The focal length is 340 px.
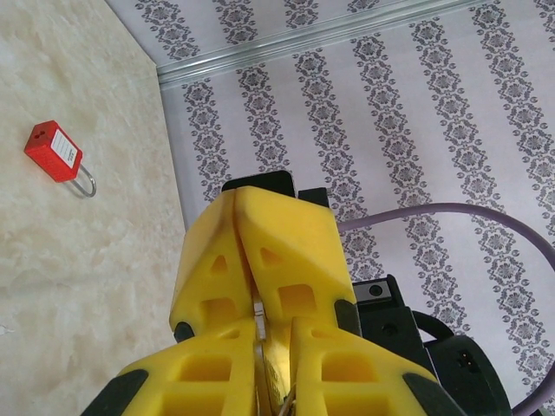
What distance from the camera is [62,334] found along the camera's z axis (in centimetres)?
29.4

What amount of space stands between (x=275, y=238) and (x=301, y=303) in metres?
0.021

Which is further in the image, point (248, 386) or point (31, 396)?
point (31, 396)

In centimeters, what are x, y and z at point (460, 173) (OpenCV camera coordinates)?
(39.6, -7.8, 70.8)

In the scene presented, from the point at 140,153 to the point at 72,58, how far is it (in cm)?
17.3

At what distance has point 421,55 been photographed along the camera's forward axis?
2.449 feet

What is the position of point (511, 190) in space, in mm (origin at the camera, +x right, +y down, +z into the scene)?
(492, -42, 693)

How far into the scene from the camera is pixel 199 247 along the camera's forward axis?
0.091 m

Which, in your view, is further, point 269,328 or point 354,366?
point 269,328

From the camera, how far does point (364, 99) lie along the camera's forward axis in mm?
750

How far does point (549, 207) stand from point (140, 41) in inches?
35.00

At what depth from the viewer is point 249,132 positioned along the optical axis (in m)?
0.770

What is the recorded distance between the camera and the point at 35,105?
1.086 ft

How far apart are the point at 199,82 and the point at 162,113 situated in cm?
13.4

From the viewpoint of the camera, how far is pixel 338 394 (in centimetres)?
5.8

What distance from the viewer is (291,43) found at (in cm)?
77.1

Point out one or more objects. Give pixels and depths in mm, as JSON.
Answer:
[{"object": "thin metal key", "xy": [257, 314], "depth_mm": 93}]

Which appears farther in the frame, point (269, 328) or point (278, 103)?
point (278, 103)
